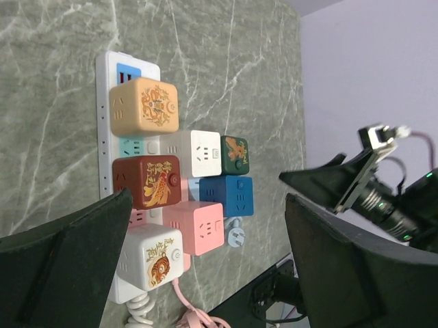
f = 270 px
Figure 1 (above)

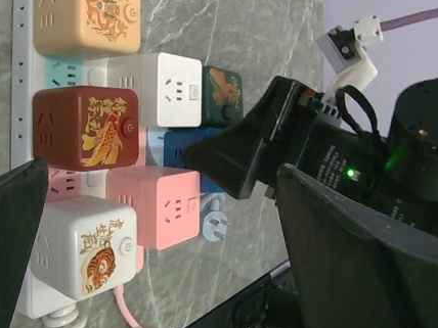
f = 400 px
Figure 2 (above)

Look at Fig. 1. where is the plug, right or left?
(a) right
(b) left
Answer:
(b)
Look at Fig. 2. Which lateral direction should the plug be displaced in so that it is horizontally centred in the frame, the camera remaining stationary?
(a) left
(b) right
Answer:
(b)
